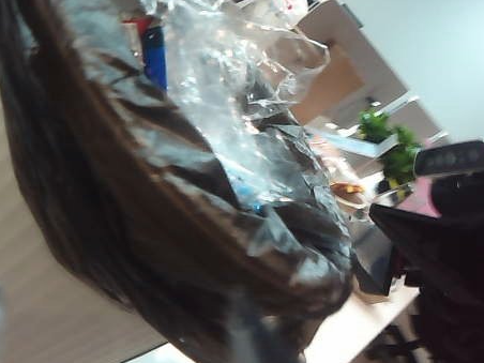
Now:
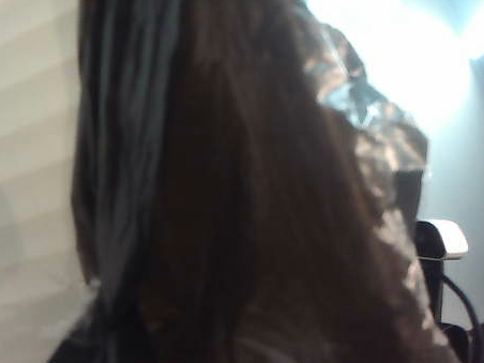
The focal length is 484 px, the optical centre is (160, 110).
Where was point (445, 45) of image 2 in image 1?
out of view
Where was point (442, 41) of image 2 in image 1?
out of view
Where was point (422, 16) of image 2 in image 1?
out of view
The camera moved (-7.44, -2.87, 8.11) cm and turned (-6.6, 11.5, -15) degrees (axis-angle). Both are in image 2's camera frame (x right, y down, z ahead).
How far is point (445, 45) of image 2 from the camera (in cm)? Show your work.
In image 1: out of view, so can't triangulate
Estimated depth ≈ 471.3 cm
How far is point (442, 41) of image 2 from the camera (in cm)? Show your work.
In image 1: out of view, so can't triangulate
Estimated depth ≈ 472.5 cm
